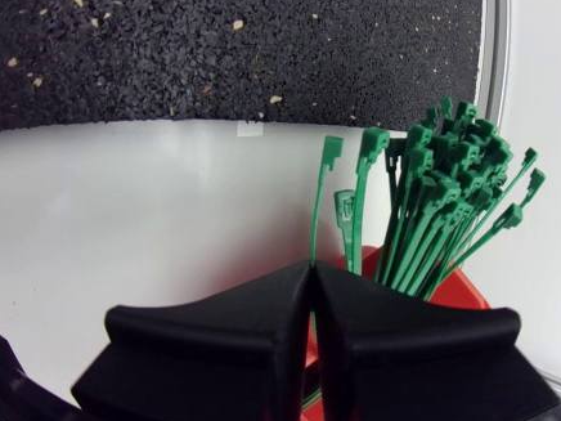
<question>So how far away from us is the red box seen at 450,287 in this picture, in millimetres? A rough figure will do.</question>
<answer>162</answer>
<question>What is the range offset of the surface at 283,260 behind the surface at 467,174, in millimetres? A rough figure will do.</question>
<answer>95</answer>
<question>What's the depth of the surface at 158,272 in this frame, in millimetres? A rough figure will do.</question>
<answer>130</answer>
